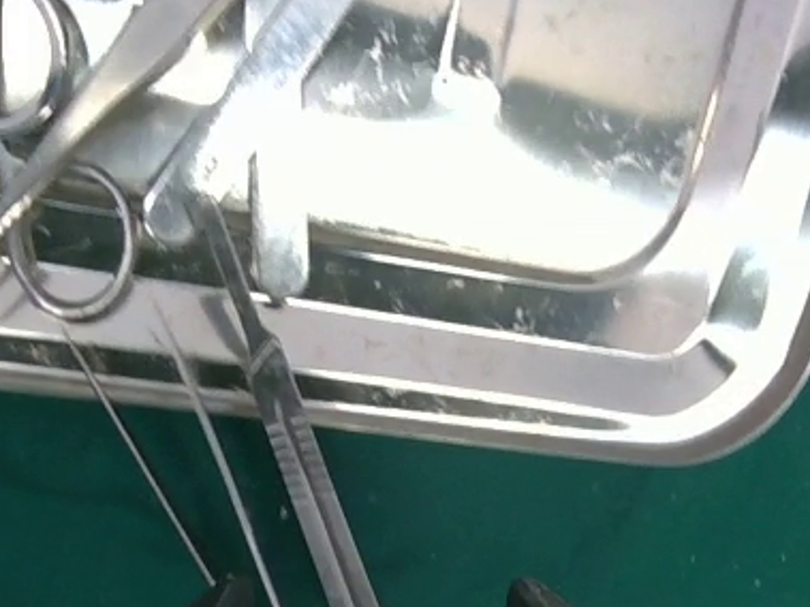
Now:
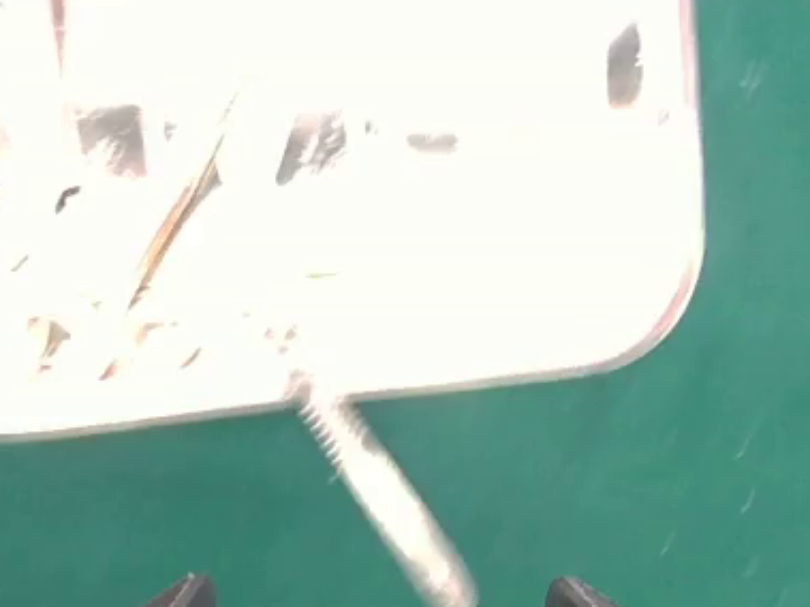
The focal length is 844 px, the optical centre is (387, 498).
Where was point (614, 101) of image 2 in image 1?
[785, 126]
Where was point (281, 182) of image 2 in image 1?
[331, 82]
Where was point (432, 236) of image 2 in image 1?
[513, 229]
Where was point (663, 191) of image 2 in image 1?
[796, 260]
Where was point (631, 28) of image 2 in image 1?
out of view
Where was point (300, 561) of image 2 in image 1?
out of view
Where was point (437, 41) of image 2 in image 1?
out of view
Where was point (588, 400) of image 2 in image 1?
[625, 488]
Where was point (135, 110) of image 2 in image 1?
out of view
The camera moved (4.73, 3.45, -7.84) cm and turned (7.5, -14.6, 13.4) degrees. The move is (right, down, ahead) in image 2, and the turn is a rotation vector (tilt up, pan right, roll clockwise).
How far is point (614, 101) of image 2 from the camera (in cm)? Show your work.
Same point in image 1: (785, 126)
Lens distortion: small
Corrected for the turn = (785, 126) rotated by (-7.5, 14.6, -13.4) degrees = (952, 92)
Shift in x = 952 - 614 = 338 px
Pixels from centre = 952 - 387 = 565 px
Depth = (focal length * move right - pixels from centre * move ahead) / shift = (844 * 4.73 - 565 * (-7.84)) / 338 = (3992.12 - (-4429.6)) / 338 = 8421.72 / 338 = 24.9 cm
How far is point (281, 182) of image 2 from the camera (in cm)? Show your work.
Same point in image 1: (331, 82)
Lens distortion: small
Corrected for the turn = (331, 82) rotated by (-7.5, 14.6, -13.4) degrees = (465, 209)
Shift in x = 465 - 281 = 184 px
Pixels from centre = 465 - 387 = 78 px
Depth = (focal length * move right - pixels from centre * move ahead) / shift = (844 * 4.73 - 78 * (-7.84)) / 184 = (3992.12 - (-611.52)) / 184 = 4603.64 / 184 = 25.0 cm
